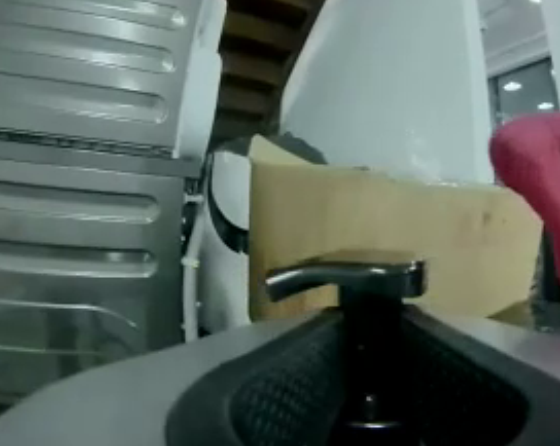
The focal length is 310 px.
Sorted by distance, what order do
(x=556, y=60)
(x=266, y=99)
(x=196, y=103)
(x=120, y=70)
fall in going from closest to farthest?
(x=120, y=70) < (x=196, y=103) < (x=556, y=60) < (x=266, y=99)

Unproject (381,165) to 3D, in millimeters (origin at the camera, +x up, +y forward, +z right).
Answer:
(238, 1243, 423)

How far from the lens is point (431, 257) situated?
0.437 m

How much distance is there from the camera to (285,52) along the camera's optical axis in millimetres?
1826

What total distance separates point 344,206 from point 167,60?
429 mm

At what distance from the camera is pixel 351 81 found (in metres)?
1.466

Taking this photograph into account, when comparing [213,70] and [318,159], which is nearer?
[213,70]

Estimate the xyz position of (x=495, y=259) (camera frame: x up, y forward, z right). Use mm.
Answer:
(-87, 503, 398)

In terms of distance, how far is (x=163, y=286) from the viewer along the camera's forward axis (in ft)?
1.880

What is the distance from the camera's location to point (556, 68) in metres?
1.064

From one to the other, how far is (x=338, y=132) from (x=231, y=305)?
3.259 feet

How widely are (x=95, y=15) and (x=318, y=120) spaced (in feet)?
4.837

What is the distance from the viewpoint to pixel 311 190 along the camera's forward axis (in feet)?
1.673

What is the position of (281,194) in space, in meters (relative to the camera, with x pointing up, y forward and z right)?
(0.055, 0.610, 0.001)

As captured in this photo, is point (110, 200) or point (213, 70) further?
point (213, 70)

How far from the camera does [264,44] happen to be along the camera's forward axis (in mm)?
1751

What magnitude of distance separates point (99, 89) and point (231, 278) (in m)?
0.867

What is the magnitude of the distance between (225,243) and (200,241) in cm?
61.7

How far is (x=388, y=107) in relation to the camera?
1.189 m

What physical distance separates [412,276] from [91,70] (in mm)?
621

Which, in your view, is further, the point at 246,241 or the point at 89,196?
the point at 246,241

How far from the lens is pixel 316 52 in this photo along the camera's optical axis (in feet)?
6.069

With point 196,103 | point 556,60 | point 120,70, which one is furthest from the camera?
point 556,60
